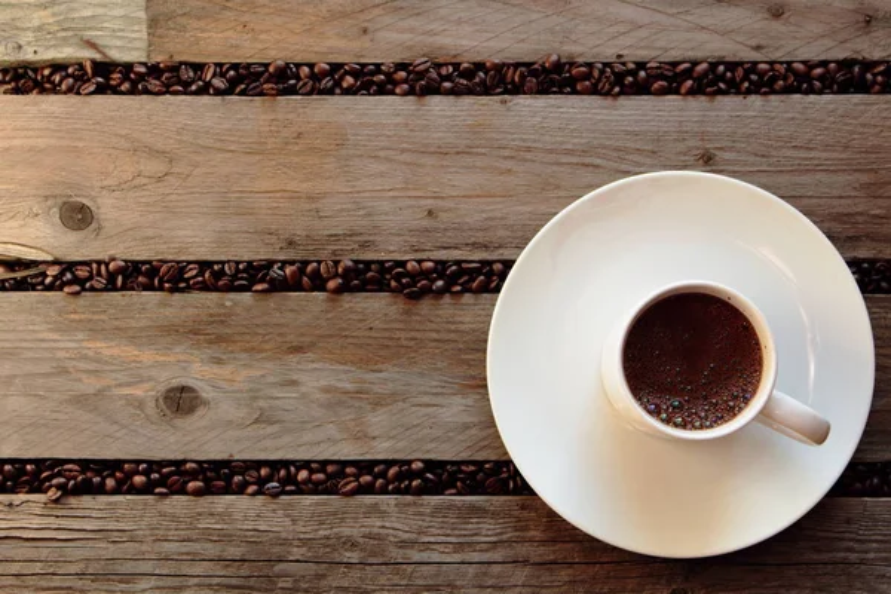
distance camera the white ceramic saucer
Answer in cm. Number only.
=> 57.5
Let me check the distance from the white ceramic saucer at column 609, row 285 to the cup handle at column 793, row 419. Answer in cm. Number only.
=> 9.3
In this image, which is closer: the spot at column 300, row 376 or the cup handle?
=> cup handle
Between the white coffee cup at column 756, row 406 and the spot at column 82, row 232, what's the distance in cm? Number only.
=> 31.1
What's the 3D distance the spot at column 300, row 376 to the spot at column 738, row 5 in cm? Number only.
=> 26.2
